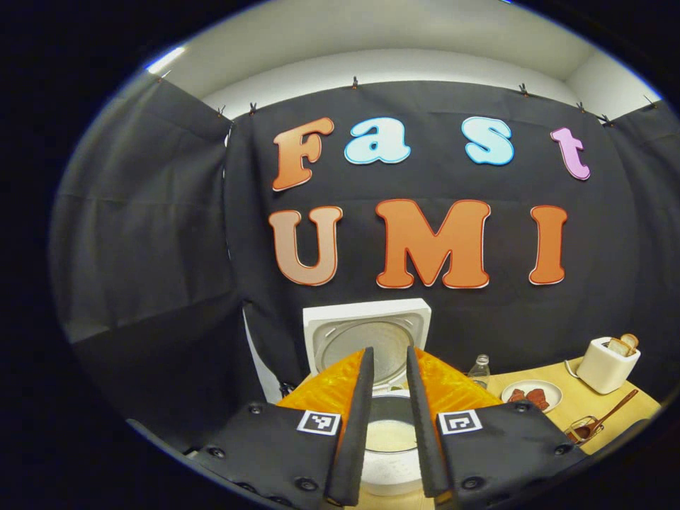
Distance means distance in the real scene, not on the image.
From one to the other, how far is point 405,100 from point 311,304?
100.1cm

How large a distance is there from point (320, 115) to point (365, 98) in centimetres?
20.2

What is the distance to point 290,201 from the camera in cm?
85.5

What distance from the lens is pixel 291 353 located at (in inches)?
39.47

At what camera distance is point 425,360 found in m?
0.118

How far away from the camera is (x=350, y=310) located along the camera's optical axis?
14.78 inches

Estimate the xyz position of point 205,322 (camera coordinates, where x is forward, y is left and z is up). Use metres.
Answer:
(0.737, 0.539, -0.287)

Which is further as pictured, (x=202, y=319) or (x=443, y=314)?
(x=202, y=319)

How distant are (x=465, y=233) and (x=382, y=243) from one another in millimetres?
274

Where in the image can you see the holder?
(586, 428)

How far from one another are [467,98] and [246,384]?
173.9cm

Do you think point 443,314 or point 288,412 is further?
point 443,314

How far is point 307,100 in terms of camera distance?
2.685ft

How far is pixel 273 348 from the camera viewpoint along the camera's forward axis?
99.0cm

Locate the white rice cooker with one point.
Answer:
(391, 460)

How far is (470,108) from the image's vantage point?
58.6cm

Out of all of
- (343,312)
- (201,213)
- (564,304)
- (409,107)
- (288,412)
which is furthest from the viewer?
(201,213)

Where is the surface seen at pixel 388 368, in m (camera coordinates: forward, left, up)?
(0.419, -0.093, -0.277)

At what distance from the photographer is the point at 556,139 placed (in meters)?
0.458
